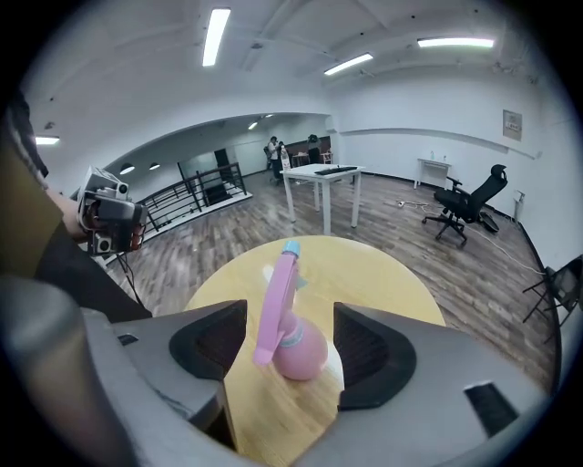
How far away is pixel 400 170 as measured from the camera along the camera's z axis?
11.048 feet

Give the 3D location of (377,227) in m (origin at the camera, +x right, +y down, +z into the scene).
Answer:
(1.266, -0.078, 1.821)

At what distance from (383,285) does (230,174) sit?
455.2 centimetres

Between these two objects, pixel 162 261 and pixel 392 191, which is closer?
pixel 162 261

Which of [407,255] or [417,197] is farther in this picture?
[417,197]

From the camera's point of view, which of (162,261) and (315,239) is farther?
(162,261)

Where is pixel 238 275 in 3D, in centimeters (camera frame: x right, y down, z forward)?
(-16.6, 13.4, 41.6)

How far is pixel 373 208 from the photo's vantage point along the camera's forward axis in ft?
7.547

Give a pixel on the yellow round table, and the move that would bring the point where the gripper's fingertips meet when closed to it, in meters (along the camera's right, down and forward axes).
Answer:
[373, 274], offset (0.227, 0.057, 0.223)

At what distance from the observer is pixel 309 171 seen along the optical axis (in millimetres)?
1557

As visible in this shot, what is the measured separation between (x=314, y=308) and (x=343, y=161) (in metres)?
5.935

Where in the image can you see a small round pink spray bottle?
(305, 354)

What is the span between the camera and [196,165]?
3.904 m

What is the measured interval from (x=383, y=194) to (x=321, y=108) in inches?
150.71

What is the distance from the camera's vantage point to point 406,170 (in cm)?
319.9

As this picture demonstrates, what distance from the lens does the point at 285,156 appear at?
5.545 ft

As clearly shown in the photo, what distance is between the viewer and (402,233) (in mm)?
1608

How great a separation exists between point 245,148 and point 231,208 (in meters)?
2.790

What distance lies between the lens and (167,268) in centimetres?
172.8
